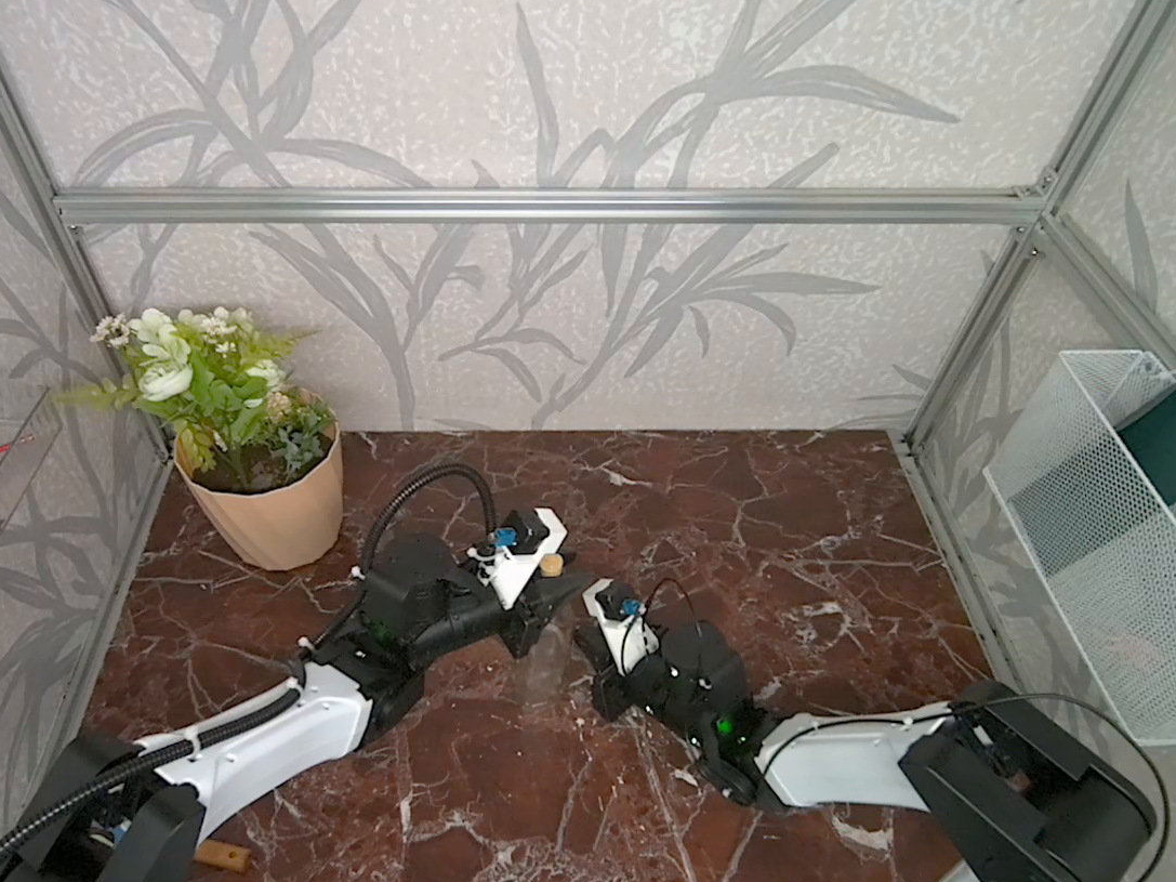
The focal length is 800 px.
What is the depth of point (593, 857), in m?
0.843
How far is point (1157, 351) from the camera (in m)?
0.791
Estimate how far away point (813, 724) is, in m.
0.650
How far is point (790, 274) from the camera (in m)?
1.065
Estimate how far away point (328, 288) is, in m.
1.074
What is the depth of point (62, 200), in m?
0.948
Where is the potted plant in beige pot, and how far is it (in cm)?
(258, 452), 98.5 cm
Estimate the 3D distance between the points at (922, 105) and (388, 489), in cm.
81.6
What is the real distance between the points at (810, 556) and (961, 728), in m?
0.585
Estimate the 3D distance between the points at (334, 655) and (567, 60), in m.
0.670
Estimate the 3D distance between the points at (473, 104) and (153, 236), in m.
0.442
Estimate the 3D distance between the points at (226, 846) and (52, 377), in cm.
61.3
